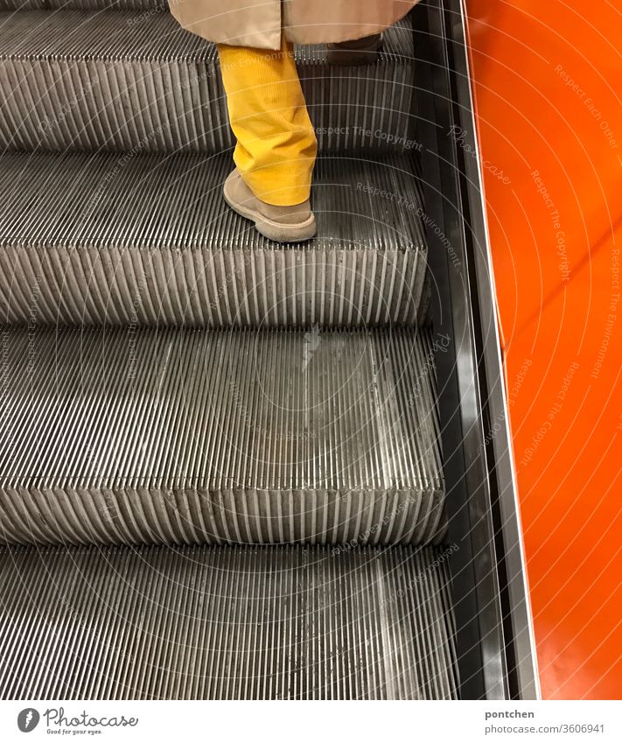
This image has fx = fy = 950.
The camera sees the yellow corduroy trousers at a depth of 6.7 ft.
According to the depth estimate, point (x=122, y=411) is 6.7 ft from the camera.
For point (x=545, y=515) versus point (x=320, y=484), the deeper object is point (x=320, y=484).
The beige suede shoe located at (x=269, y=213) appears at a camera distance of 6.9 ft.
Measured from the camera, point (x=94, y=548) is 6.8 ft away.
